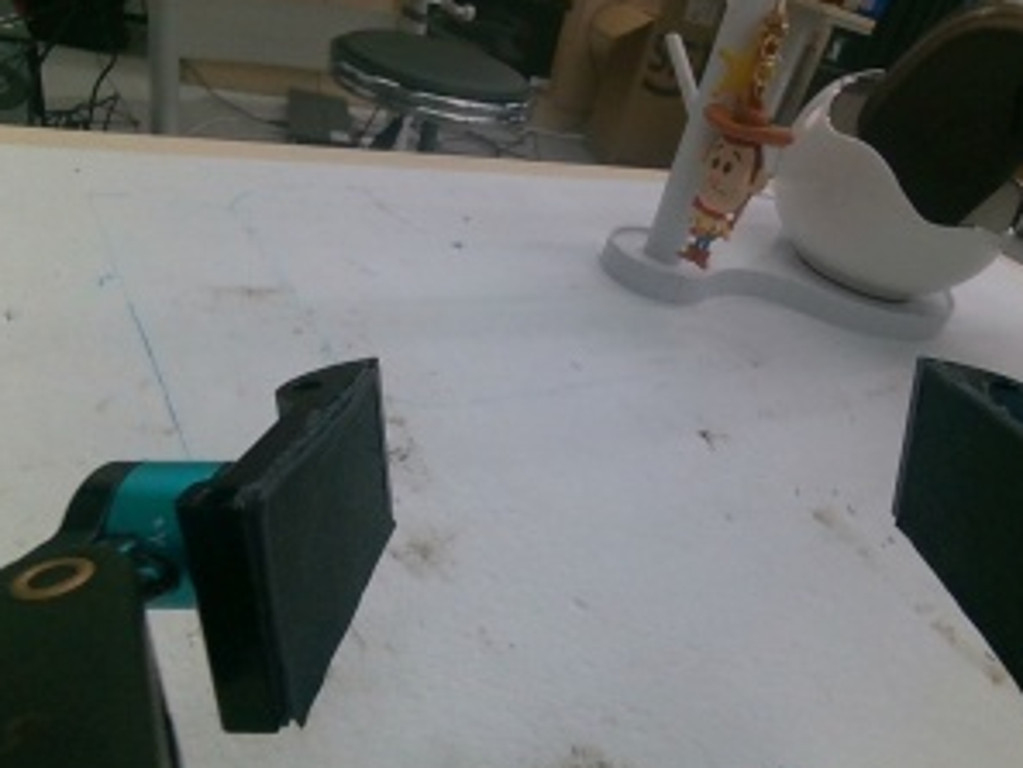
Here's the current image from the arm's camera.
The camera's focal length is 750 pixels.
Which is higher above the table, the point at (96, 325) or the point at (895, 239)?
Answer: It's the point at (895, 239).
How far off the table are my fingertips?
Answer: The drop is 8.6 centimetres.
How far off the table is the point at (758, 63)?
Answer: Its height is 11.5 centimetres.
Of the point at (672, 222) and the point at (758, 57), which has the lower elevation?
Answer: The point at (672, 222) is lower.
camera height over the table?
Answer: It's 15.1 centimetres up.
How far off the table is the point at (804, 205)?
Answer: Its height is 4.9 centimetres.
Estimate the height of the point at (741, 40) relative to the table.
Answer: It's 12.0 centimetres up.
